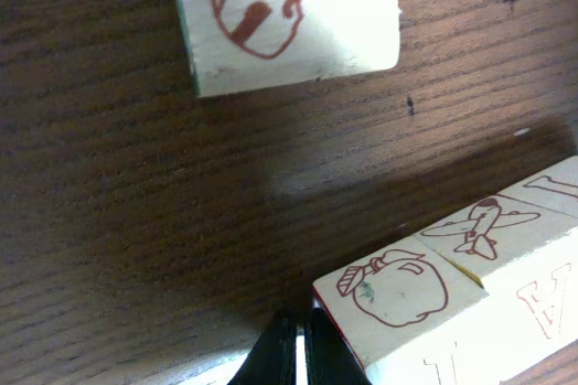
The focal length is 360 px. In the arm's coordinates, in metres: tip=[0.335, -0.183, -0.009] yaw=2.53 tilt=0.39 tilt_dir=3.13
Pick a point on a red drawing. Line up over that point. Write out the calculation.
Red drawing: pixel (289, 39)
Going straight down, the gripper lands at: (295, 321)
Gap right in the picture ~ -0.012 m
Gap up in the picture ~ 0.065 m
Picture right, in the arm's axes = (cos(yaw), sin(yaw)) = (cos(2.53), sin(2.53)) = (-0.819, 0.574)
Picture up, in the arm's axes = (-sin(yaw), cos(yaw)) = (-0.574, -0.819)
Move = gap right * picture right + gap up * picture up = -0.012 * (-0.819, 0.574) + 0.065 * (-0.574, -0.819) = (-0.027, -0.060) m
Goal = tip + move = (0.335, -0.183) + (-0.027, -0.060) = (0.308, -0.243) m
Length of the move = sqrt((-0.027)**2 + (-0.060)**2) = 0.066 m
Already lined up (within 0.02 m)? 0.066 >= 0.02, so no
